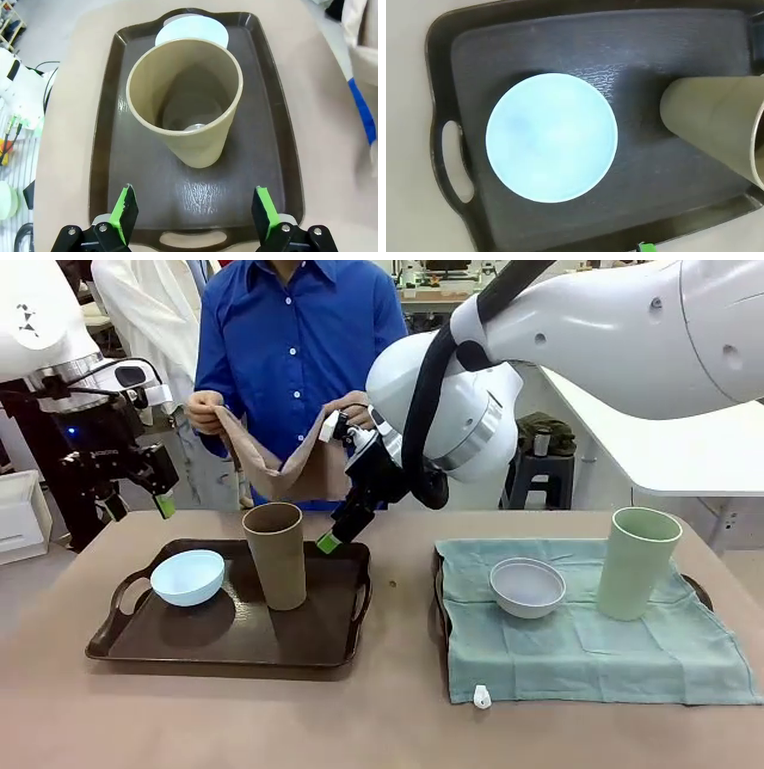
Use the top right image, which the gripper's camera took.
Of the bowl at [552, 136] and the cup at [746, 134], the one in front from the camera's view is the cup.
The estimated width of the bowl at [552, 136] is 11.4cm.
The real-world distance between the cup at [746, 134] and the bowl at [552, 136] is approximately 16.0cm.
